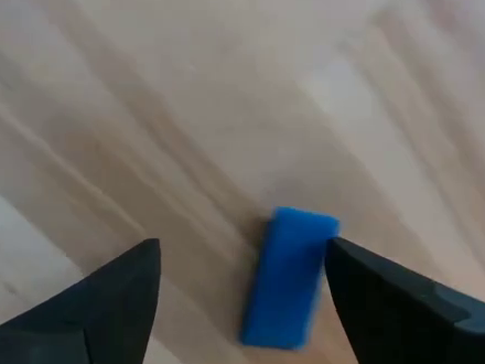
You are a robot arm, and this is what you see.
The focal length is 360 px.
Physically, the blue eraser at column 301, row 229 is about 0.045 m in length.
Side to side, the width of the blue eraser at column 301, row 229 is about 0.021 m.
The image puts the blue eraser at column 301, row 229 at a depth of 0.109 m.
